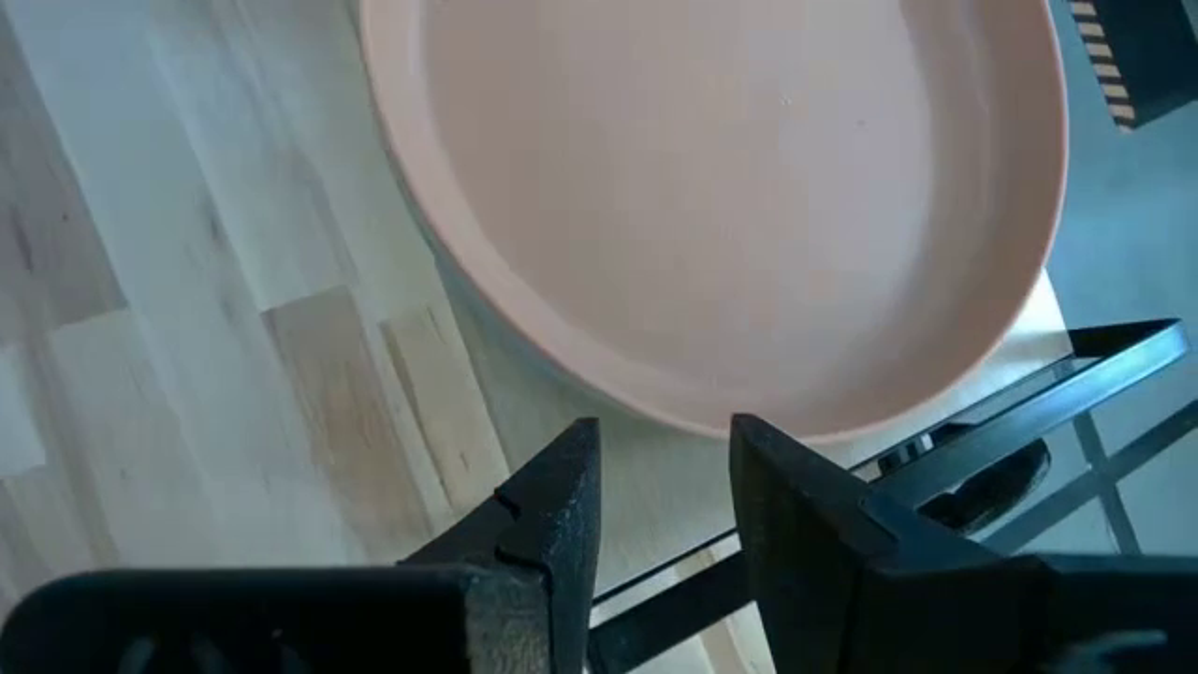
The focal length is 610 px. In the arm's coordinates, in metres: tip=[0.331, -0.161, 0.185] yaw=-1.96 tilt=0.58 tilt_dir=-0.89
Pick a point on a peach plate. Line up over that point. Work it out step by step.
Peach plate: pixel (751, 188)
Spot straight below the gripper: (513, 430)
Gap right in the picture ≈ 0.043 m
Gap up in the picture ≈ 0.069 m
Picture right, in the arm's axes = (cos(yaw), sin(yaw)) = (cos(-1.96), sin(-1.96)) = (-0.379, -0.925)
Picture up, in the arm's axes = (-sin(yaw), cos(yaw)) = (0.925, -0.379)
Move = gap right × picture right + gap up × picture up = 0.043 × (-0.379, -0.925) + 0.069 × (0.925, -0.379) = (0.048, -0.066) m
Goal = tip + move = (0.331, -0.161) + (0.048, -0.066) = (0.379, -0.227) m
Distance to move = √(0.048² + (-0.066)²) = 0.082 m
Lined up before the move (within 0.02 m)? 0.082 ≥ 0.02, so no
